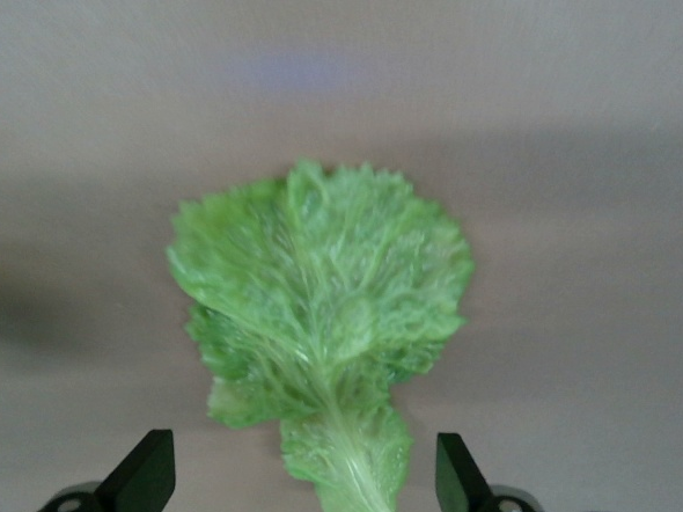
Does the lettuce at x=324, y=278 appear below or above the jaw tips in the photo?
Above.
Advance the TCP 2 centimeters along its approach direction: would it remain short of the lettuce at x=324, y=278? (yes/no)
No.
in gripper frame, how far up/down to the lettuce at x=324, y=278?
Up: 6.0 centimeters.
